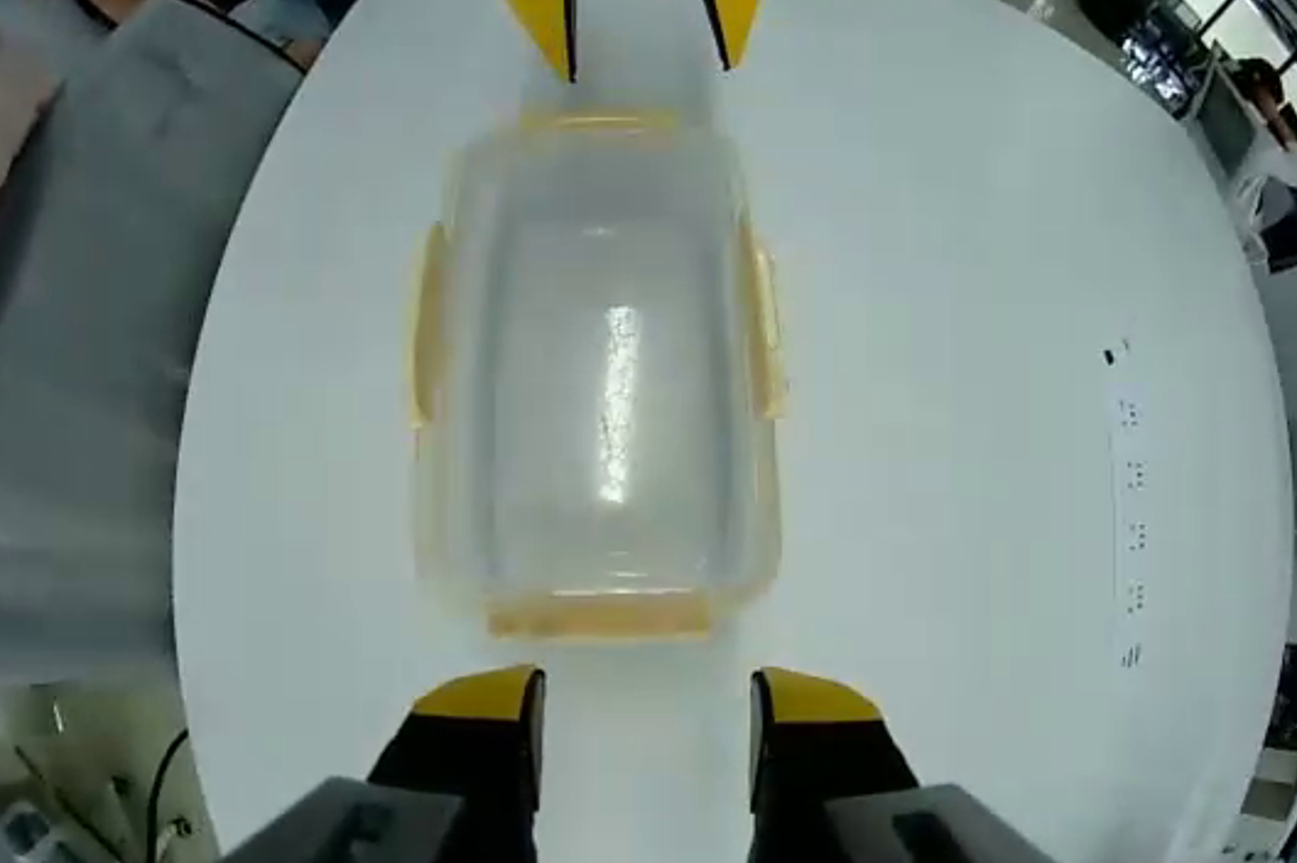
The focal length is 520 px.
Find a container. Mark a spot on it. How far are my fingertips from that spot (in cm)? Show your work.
Where the fingertips would meet: pixel (683, 634), depth ≈ 12.8 cm
Container: pixel (597, 319), depth ≈ 23.4 cm
Forward = object depth - fingertip depth = 23.4 - 12.8 = 10.6 cm
Right of the fingertips ≈ -3.1 cm
Down from the fingertips ≈ -10.3 cm
Distance = sqrt(forward^2 + right^2 + down^2) = sqrt(10.6^2 + (-3.1)^2 + (-10.3)^2) = 15.1 cm
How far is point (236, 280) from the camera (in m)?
0.233
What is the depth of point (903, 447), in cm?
22.8
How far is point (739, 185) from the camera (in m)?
0.254
